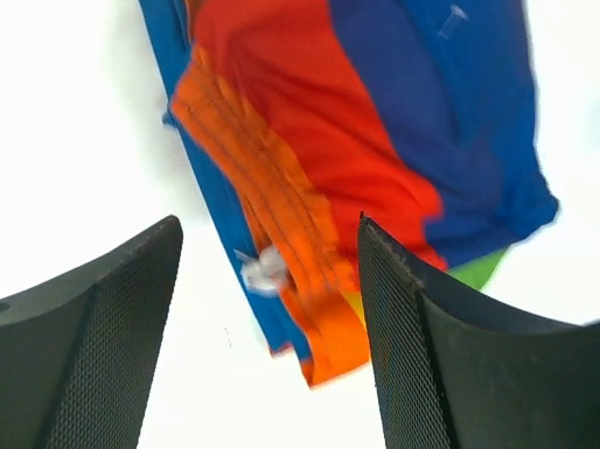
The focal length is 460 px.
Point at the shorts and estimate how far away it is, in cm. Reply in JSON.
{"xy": [355, 100], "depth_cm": 25.2}
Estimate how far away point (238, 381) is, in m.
0.332
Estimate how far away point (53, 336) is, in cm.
7.0
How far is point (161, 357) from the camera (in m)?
0.308
